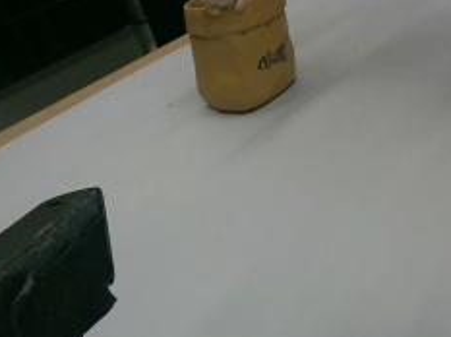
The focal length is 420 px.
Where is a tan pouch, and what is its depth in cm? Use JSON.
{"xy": [240, 39], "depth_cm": 29.9}
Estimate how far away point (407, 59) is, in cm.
34.8
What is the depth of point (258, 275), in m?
0.202
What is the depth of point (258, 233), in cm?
22.5
